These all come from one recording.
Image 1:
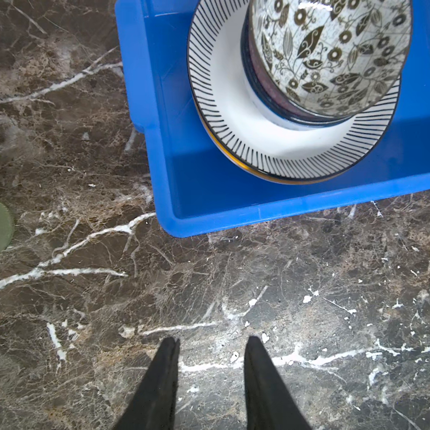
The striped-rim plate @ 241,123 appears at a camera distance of 23.7 cm.
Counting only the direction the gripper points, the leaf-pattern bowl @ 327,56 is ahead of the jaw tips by 18.0 cm.
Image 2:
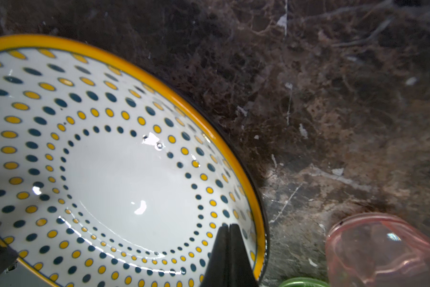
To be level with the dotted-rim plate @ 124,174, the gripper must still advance 3.9 cm.
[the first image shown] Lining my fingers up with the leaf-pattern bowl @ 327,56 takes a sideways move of 10.4 cm to the right.
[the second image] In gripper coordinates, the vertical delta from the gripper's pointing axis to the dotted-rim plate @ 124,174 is 1.1 cm up.
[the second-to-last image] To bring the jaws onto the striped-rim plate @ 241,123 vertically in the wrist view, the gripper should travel 5.7 cm up.
